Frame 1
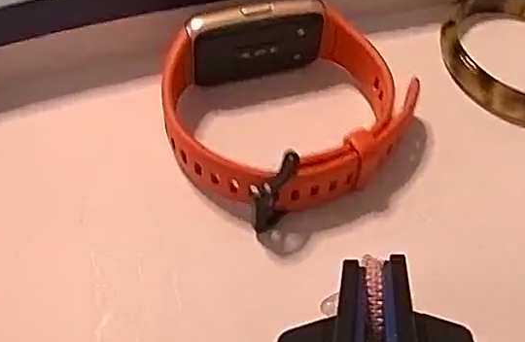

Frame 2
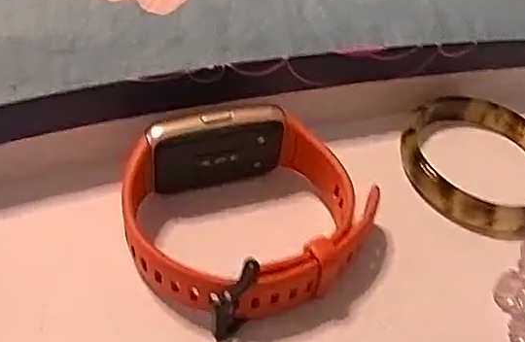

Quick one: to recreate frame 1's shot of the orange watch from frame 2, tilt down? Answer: Yes.
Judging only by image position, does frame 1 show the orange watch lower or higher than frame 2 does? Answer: Higher.
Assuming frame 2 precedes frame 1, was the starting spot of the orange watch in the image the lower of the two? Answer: Yes.
